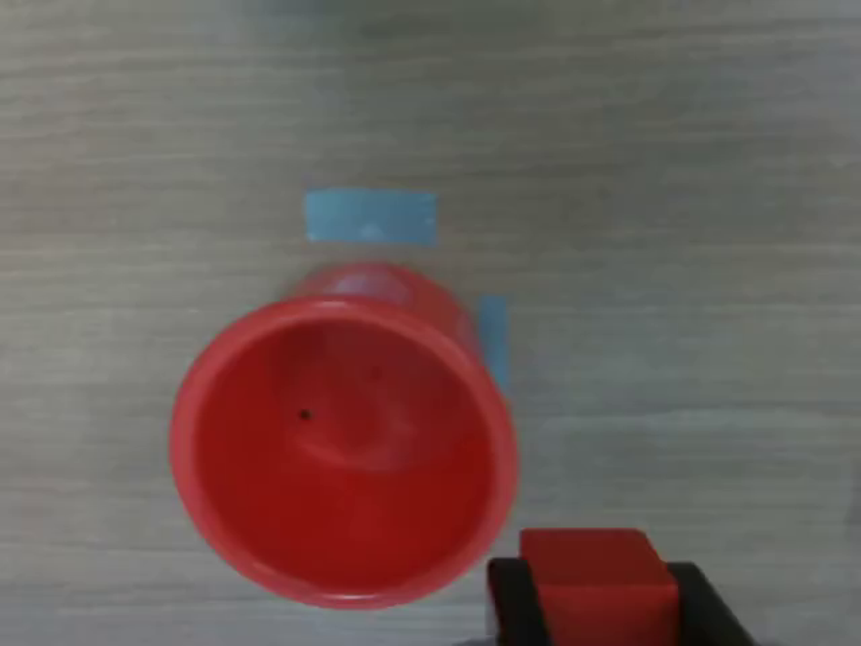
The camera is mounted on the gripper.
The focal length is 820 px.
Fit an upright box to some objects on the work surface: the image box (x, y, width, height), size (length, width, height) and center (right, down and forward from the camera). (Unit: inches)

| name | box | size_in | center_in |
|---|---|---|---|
| red cup | [170, 262, 347, 346] | [3.6, 3.5, 3.3] | [-0.8, 1.0, 10.0] |

